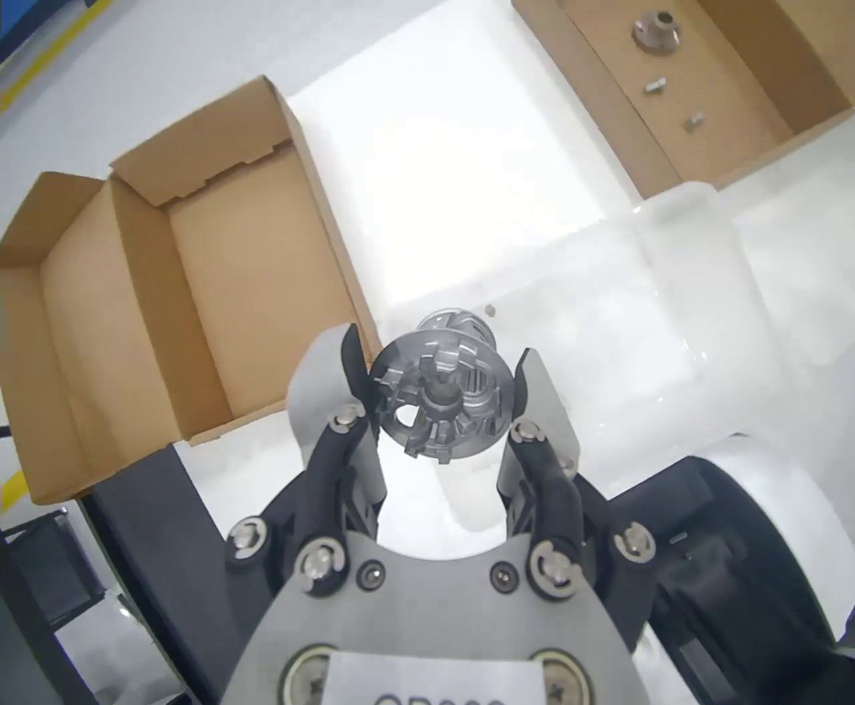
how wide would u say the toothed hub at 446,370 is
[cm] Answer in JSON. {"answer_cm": 5.2}
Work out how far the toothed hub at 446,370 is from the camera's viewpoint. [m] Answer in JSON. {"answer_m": 0.119}
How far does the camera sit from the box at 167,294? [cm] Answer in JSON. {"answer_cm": 36.3}
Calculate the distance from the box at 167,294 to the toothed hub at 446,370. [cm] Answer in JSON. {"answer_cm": 39.6}
